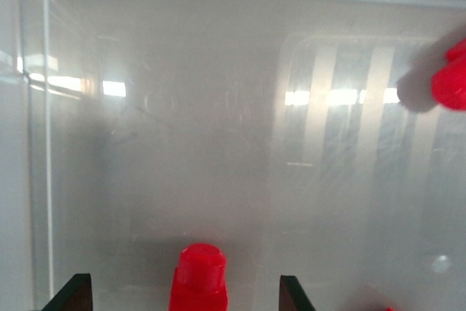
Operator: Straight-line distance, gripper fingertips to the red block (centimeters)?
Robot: 0.9
